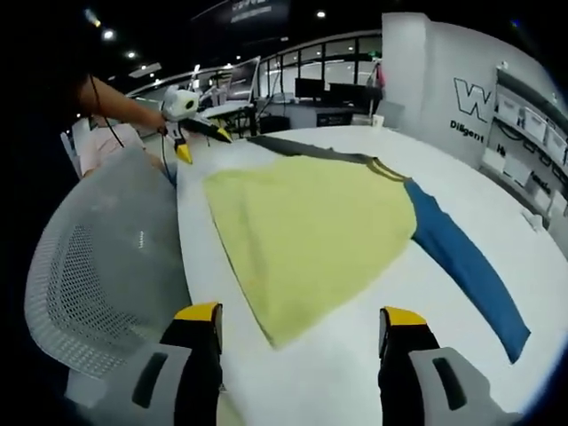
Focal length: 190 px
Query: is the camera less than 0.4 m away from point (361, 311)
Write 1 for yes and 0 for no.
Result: 1
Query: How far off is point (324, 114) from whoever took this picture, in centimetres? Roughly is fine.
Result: approximately 207 cm
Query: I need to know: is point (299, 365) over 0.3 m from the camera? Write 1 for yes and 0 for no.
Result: 0
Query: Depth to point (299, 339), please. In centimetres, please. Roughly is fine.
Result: approximately 15 cm
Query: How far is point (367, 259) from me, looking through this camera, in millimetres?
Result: approximately 219 mm
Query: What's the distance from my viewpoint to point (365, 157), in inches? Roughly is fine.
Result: approximately 19 in
